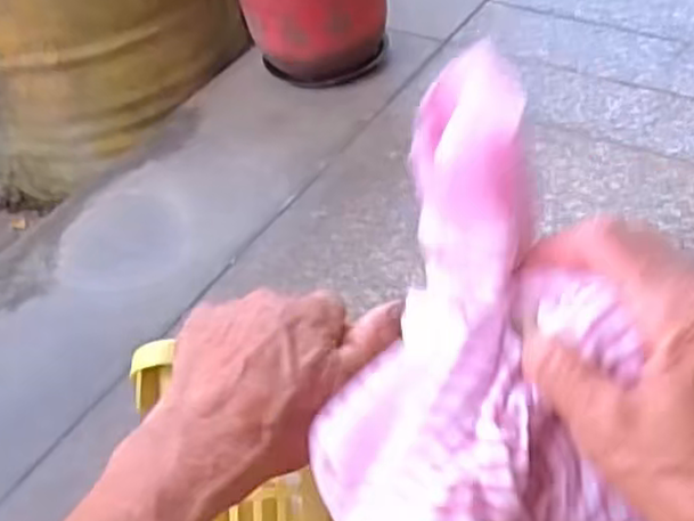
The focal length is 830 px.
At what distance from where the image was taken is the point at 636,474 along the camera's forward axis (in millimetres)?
249

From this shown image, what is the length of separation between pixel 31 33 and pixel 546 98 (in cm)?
83.0

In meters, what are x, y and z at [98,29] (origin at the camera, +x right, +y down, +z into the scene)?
(-0.396, -0.369, 1.402)

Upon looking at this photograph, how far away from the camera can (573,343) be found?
0.27 metres

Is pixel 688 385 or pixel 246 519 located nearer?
pixel 688 385

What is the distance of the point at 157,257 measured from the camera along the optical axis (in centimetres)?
121.7

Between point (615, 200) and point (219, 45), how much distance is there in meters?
0.80

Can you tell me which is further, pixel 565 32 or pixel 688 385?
pixel 565 32

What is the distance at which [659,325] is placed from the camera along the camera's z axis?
10.11 inches

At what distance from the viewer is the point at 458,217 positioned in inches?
11.57

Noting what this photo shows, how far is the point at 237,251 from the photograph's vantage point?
3.977 feet

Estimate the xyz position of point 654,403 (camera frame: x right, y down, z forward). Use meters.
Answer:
(0.096, 0.044, 0.250)

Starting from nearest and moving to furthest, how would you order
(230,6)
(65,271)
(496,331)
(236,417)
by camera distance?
(496,331) → (236,417) → (65,271) → (230,6)

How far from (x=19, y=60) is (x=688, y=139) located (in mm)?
1069

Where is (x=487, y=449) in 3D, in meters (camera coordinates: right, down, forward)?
(0.046, 0.063, 0.270)

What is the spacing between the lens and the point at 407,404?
0.29m

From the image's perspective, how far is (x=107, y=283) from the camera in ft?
3.93

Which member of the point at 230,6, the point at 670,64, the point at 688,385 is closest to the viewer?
the point at 688,385

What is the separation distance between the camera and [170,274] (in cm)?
120.0

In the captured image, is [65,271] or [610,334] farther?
[65,271]

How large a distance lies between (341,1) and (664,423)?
1227 mm

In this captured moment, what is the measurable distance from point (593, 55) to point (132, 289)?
0.89m
